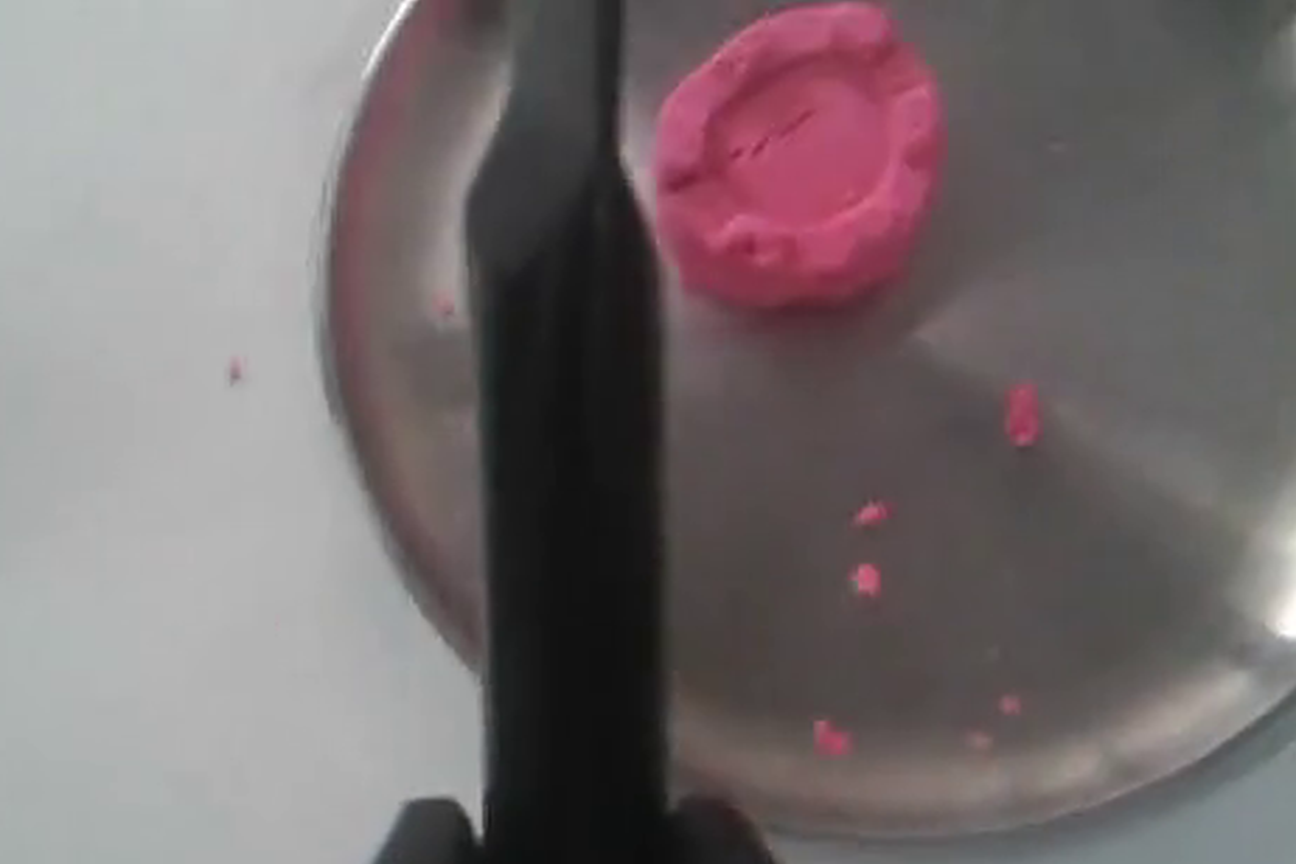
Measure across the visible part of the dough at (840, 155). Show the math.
Real size: about 6.6 cm
Opposite edges: (651, 165), (943, 150)
Apparent size = sqrt((943 - 651)^2 + (165 - 150)^2) = 292 px
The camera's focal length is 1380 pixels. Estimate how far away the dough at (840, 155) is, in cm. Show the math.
Depth = focal length * real size / apparent size = 1380 * 6.6 / 292 = 31.2 cm
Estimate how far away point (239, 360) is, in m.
0.348
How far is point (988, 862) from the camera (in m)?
0.313
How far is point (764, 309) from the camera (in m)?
0.330
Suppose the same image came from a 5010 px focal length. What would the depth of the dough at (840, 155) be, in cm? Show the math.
Depth = focal length * real size / apparent size = 5010 * 6.6 / 292 = 113.2 cm
